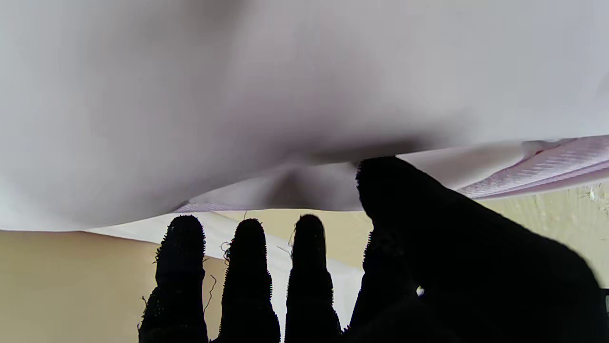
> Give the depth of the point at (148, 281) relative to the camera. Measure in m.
0.289
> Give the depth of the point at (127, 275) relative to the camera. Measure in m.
0.279
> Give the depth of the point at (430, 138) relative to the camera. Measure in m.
0.105
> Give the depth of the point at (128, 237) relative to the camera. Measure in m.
0.294
